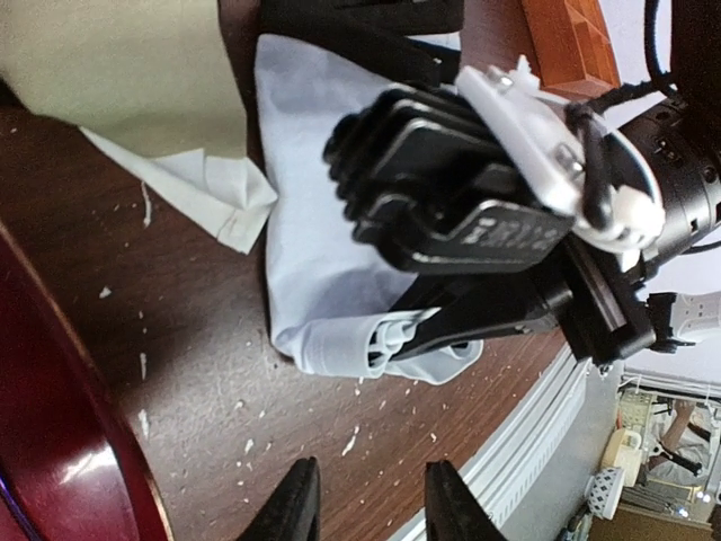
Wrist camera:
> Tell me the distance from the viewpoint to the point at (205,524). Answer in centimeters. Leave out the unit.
13.1
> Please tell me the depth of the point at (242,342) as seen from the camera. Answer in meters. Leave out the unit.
0.144
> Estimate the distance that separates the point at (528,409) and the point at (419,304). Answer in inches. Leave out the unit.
10.0
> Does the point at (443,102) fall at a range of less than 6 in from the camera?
yep
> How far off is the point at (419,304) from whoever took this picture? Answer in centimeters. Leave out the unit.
16.2
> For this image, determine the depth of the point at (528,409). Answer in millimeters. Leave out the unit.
342
